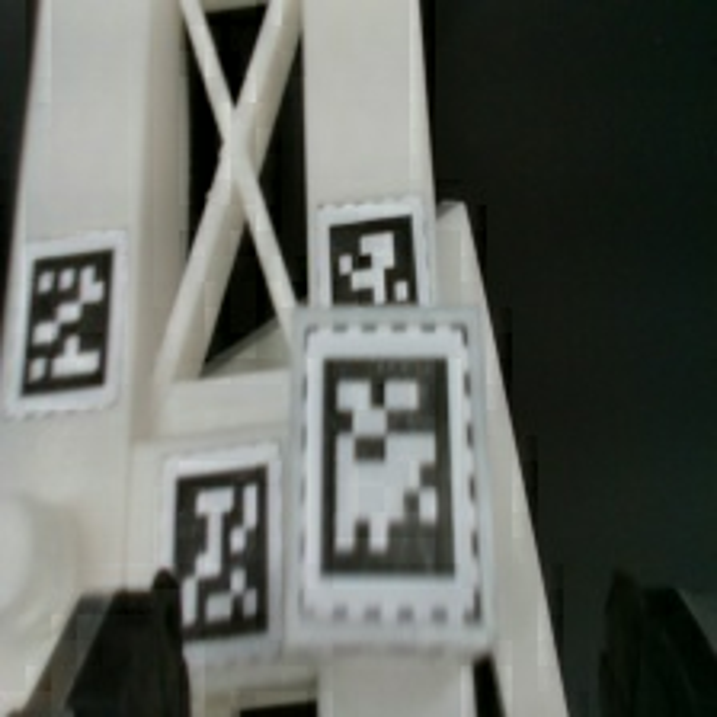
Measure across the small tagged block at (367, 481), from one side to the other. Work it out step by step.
True size ~ 2.7 cm
Edges: (292, 481), (488, 481)
Size in the image = 488 - 292 = 196 px
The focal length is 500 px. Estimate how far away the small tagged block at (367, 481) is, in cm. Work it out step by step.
Distance = focal length * true size / size in the image = 500 * 2.7 / 196 = 6.9 cm
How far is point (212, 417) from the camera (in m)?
0.108
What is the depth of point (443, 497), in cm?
6.9
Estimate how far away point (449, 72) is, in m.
0.179
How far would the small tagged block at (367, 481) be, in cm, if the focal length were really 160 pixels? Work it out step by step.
Distance = focal length * true size / size in the image = 160 * 2.7 / 196 = 2.2 cm
